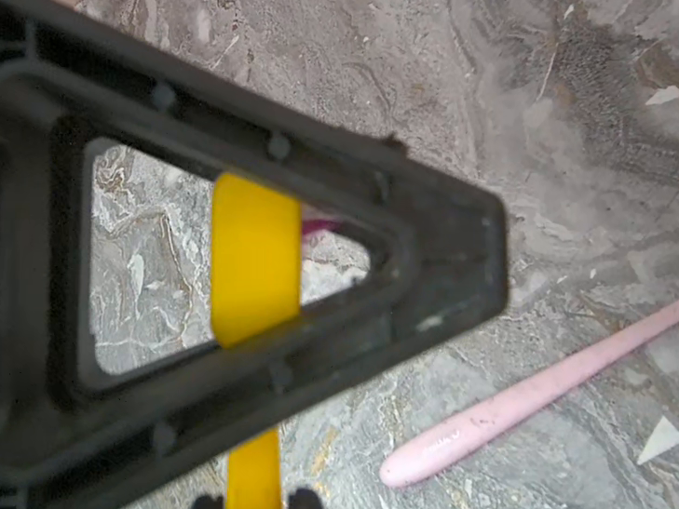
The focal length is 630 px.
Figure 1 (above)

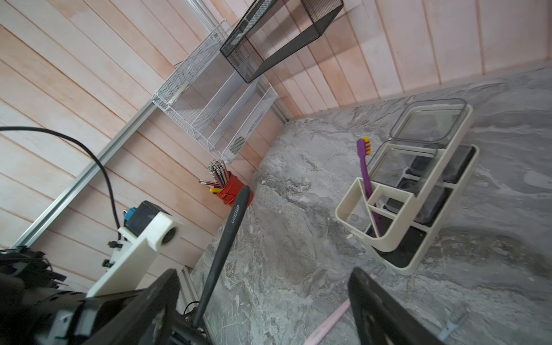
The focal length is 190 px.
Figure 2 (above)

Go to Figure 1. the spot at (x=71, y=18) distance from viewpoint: 0.067 meters
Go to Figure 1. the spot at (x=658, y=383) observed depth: 0.264 meters
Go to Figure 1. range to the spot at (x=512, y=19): 0.335 meters
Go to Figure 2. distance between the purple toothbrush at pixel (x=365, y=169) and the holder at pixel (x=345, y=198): 0.052 meters
